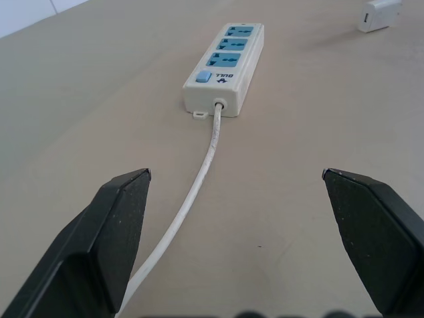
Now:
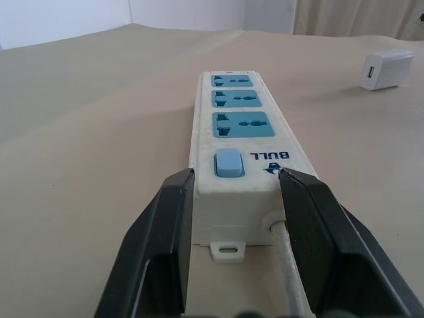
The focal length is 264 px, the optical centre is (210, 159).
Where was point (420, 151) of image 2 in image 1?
[384, 76]
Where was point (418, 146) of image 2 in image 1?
[384, 73]
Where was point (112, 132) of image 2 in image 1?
[187, 76]
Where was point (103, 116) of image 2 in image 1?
[176, 66]
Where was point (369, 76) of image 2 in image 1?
[365, 21]
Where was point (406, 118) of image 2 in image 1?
[385, 53]
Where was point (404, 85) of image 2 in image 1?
[393, 25]
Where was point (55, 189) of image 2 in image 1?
[171, 109]
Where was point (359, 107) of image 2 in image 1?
[353, 47]
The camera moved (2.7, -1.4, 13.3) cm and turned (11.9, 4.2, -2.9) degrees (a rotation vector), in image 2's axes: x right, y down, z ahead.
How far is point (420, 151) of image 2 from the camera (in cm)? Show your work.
In image 1: (384, 76)
Lens distortion: too large to triangulate
Depth by eye ≈ 18.5 cm
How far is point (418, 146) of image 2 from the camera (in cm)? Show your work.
In image 1: (384, 73)
Lens distortion: small
Without the rotation = (384, 73) rotated by (-11.9, -4.2, 2.9) degrees = (354, 141)
Disparity in x = 354 − 418 = -64 px
Pixels from centre = 354 − 210 = 144 px
Depth = (focal length × move right − pixels from centre × move ahead) ÷ disparity = (264 × 2.7 − 144 × 13.3) ÷ (-64) = (712.8 − 1915.2) ÷ (-64) = -1202.4 ÷ (-64) = 18.8 cm
